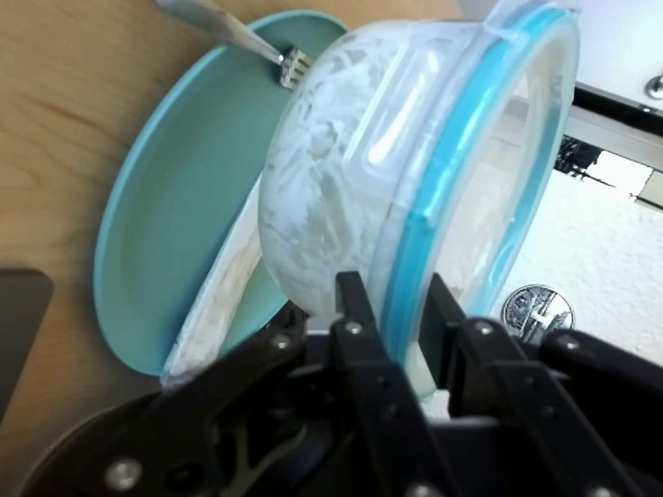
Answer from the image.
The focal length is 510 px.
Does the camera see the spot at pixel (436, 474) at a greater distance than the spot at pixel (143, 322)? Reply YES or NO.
NO
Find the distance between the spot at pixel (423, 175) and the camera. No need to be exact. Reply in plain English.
Measured from the camera, the spot at pixel (423, 175) is 14 centimetres away.
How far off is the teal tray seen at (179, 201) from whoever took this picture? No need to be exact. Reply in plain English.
The z-distance from the camera to the teal tray seen at (179, 201) is 30 centimetres.
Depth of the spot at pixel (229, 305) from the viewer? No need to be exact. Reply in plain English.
Along the camera's viewing axis, the spot at pixel (229, 305) is 38 centimetres out.
